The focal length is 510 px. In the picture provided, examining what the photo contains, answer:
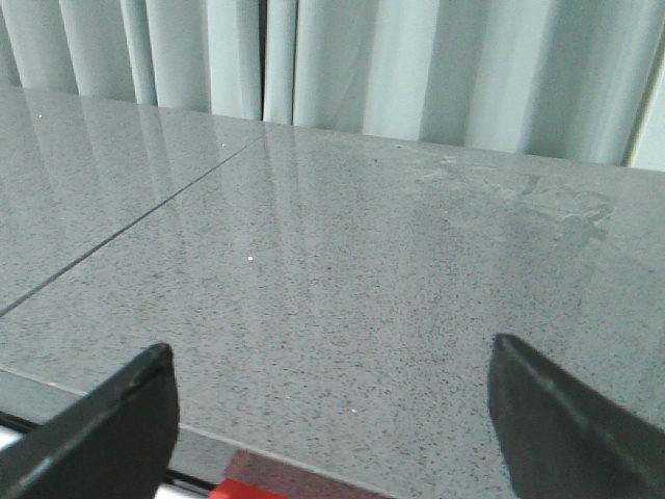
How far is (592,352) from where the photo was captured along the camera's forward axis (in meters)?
0.424

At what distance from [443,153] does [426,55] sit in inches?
5.98

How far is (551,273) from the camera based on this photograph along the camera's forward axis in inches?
20.53

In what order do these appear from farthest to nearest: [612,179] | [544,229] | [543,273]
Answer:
[612,179], [544,229], [543,273]

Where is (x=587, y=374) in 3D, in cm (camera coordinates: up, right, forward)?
(-10.7, 20.2, 40.3)

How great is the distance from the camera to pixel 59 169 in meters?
0.711

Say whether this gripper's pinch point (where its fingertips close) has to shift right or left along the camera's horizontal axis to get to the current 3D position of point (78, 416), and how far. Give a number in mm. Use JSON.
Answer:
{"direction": "left", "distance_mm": 44}

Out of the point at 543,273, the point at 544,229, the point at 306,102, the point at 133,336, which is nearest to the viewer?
the point at 133,336

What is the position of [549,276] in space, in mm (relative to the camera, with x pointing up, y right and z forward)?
(-39, 221, 518)

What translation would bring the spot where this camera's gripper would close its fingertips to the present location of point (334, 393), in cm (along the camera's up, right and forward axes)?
(-8.3, 0.1, 26.1)

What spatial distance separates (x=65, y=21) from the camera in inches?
38.33

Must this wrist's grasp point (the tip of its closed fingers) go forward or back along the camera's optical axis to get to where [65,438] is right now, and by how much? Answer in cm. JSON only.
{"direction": "back", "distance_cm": 3.9}

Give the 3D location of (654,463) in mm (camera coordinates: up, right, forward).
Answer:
(-29, 42, 67)

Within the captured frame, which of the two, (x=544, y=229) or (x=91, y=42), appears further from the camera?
(x=91, y=42)

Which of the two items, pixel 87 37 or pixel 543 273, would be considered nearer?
pixel 543 273

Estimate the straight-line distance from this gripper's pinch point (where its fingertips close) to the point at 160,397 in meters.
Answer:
0.039

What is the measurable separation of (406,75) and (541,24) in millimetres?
206

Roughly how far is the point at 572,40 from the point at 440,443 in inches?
25.28

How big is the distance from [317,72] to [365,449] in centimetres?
67.5

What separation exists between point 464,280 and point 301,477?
25.9 cm

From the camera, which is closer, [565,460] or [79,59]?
[565,460]

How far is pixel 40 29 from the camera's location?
40.61 inches

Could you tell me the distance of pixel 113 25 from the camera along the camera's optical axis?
974mm

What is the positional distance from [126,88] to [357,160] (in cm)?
54.5

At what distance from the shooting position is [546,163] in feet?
2.557

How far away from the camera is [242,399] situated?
37.0cm

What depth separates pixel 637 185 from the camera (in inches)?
28.33
